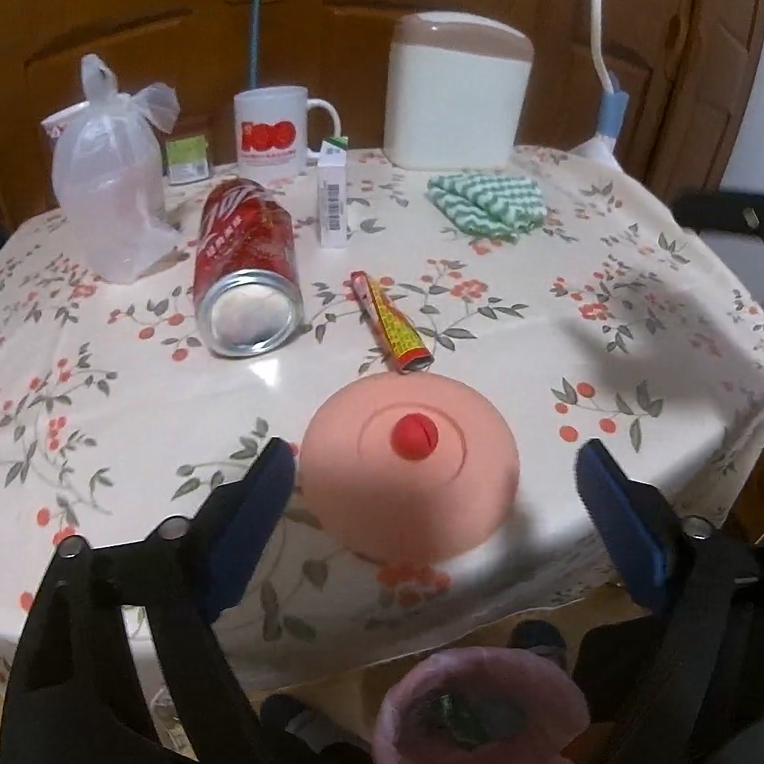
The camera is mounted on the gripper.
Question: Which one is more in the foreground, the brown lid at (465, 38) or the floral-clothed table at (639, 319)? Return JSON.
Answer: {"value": "floral-clothed table"}

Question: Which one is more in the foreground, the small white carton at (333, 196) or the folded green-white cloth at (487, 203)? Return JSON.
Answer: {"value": "small white carton"}

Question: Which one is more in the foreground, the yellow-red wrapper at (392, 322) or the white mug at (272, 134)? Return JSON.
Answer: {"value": "yellow-red wrapper"}

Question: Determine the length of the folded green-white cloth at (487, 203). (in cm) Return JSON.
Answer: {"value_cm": 11}

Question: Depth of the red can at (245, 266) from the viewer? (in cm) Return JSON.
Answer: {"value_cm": 17}

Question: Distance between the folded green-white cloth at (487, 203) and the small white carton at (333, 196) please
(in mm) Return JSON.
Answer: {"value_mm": 132}

